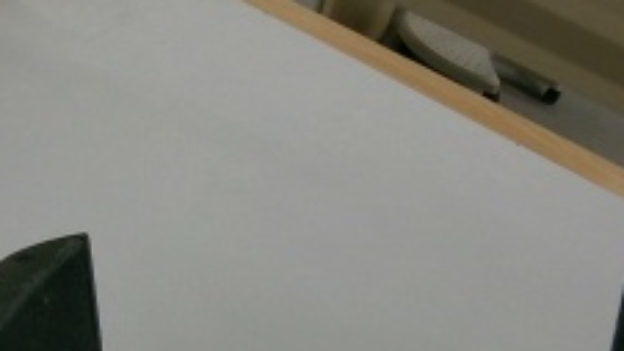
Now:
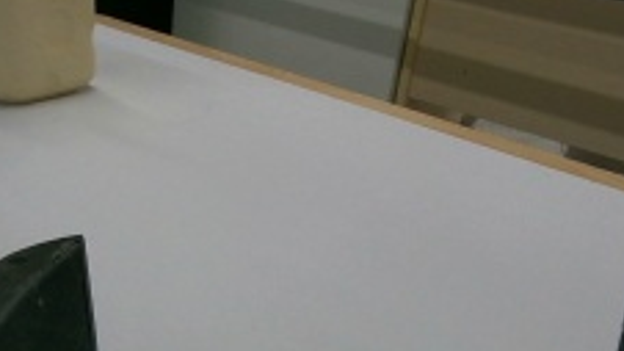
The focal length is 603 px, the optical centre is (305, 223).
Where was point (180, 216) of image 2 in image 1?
[87, 174]
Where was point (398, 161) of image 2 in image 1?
[330, 106]
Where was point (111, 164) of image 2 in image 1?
[6, 94]
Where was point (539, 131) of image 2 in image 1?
[469, 35]
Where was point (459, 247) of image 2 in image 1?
[383, 223]
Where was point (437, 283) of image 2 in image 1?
[358, 269]
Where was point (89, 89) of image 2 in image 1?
out of view
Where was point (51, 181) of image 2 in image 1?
out of view
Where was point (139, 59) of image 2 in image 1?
out of view
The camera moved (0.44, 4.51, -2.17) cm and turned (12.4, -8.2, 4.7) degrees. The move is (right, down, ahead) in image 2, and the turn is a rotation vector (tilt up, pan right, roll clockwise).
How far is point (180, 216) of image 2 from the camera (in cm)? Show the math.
In image 1: (87, 174)
Lens distortion: small
Corrected for the turn = (87, 174) rotated by (-12.4, 8.2, -4.7) degrees = (181, 319)
Shift in y = 319 - 216 = 103 px
Pixels from centre = 319 - 223 = 96 px
Depth = (focal length × move down - pixels from centre × move ahead) / shift = (603 × 4.51 - 96 × (-2.17)) / 103 = (2719.53 - (-208.32)) / 103 = 2927.85 / 103 = 28.4 cm
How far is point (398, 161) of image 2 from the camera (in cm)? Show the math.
In image 1: (330, 106)
Lens distortion: small
Corrected for the turn = (330, 106) rotated by (-12.4, 8.2, -4.7) degrees = (412, 232)
Shift in y = 232 - 161 = 71 px
Pixels from centre = 232 - 223 = 9 px
Depth = (focal length × move down - pixels from centre × move ahead) / shift = (603 × 4.51 - 9 × (-2.17)) / 71 = (2719.53 - (-19.53)) / 71 = 2739.06 / 71 = 38.6 cm
